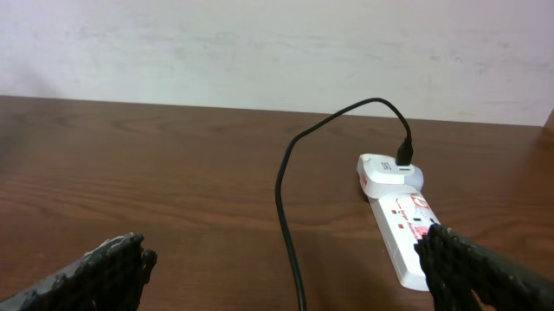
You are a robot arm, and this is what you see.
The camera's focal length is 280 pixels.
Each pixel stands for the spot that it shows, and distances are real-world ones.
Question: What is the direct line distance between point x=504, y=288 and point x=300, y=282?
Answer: 225 mm

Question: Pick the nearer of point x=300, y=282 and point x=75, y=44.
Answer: point x=300, y=282

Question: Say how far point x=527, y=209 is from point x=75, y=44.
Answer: 816 mm

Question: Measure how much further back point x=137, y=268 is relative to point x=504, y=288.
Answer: 30 mm

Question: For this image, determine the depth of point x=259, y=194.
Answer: 373 mm

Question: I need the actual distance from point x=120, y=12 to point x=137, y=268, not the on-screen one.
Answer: 587 mm

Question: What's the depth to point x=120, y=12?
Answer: 527 mm

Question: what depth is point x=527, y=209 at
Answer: 367 mm

